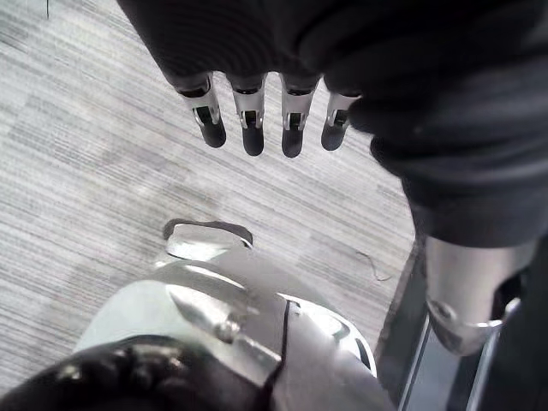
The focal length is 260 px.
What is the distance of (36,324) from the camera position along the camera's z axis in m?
0.488

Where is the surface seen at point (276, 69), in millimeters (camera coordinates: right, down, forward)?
(-2, -52, 95)

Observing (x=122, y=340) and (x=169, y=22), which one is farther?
(x=122, y=340)

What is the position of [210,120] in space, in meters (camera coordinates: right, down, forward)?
(-0.041, -0.053, 0.149)

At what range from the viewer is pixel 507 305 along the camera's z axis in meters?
0.075

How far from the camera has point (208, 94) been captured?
128 mm

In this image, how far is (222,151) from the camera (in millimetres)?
571

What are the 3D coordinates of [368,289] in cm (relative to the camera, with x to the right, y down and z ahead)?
(20.6, 18.4, 62.3)

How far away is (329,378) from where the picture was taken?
0.344 feet

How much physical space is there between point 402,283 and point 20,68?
36.52 inches

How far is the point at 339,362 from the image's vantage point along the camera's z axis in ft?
0.380

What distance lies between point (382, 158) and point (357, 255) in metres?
0.584

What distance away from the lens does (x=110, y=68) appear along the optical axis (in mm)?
528

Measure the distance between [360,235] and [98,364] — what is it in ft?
1.956

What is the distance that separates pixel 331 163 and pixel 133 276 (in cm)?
49.5

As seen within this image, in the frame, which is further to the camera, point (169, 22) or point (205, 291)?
point (205, 291)

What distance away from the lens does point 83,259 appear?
0.508 metres

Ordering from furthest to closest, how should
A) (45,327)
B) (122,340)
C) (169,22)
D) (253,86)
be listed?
(45,327) → (253,86) → (122,340) → (169,22)

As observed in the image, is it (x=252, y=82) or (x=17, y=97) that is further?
(x=17, y=97)

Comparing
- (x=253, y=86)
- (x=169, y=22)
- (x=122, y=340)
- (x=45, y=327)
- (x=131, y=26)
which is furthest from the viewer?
(x=131, y=26)

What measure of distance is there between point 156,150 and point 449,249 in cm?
58.0

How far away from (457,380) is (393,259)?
0.258 meters

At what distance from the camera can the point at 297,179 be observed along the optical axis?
1.982ft
